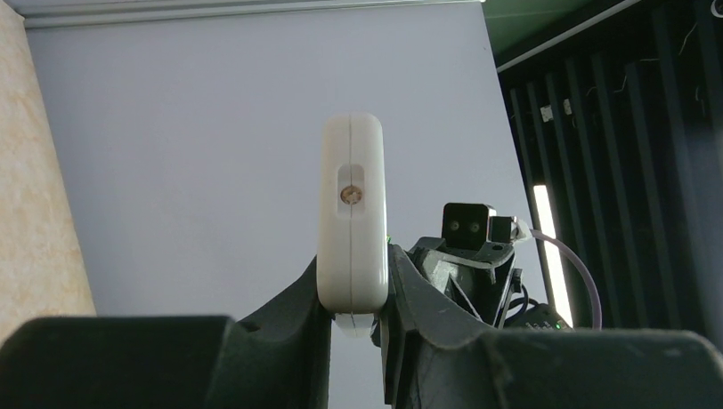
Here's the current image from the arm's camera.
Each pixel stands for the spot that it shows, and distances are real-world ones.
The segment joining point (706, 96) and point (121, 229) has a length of 204.9 cm.
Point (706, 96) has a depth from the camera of 151.6 cm.
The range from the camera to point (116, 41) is 70.2 cm.
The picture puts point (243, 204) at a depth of 76.2 cm.
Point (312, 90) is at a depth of 80.9 cm.
